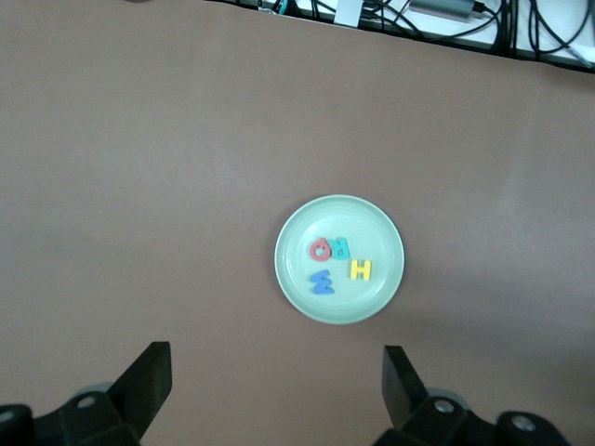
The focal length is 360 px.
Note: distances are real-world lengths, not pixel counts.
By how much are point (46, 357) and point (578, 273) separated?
88.9 cm

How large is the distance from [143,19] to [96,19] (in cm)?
8.0

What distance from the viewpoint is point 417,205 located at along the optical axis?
0.577 metres

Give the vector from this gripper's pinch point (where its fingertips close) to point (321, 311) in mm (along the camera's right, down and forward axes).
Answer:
(43, 72, 407)

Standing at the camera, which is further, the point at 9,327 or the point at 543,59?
the point at 9,327

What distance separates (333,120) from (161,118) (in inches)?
11.15

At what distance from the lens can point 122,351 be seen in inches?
23.74

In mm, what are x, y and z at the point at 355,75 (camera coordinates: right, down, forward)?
(89, -244, 578)

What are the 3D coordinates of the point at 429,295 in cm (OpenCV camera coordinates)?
(20.9, 11.0, 57.9)

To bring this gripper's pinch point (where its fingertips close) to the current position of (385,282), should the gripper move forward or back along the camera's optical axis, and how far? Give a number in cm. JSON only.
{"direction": "forward", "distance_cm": 40.4}

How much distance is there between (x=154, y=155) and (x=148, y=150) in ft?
0.048

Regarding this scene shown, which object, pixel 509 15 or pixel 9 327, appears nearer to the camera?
pixel 509 15

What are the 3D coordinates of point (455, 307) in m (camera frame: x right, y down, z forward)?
(0.249, 0.129, 0.577)

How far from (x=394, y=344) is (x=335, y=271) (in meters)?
0.153

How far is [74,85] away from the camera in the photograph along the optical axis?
0.598m

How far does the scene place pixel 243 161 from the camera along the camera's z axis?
58.8 cm

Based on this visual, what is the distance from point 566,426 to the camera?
0.572m

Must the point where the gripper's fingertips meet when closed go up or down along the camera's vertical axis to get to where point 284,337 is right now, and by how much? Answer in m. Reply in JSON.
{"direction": "down", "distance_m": 0.120}

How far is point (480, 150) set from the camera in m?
0.571

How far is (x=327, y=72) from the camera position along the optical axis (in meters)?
0.580

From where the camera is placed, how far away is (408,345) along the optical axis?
0.582 meters

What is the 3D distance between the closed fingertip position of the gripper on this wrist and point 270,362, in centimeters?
45.9

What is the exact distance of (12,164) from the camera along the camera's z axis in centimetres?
60.5

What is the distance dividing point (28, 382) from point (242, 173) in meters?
0.511
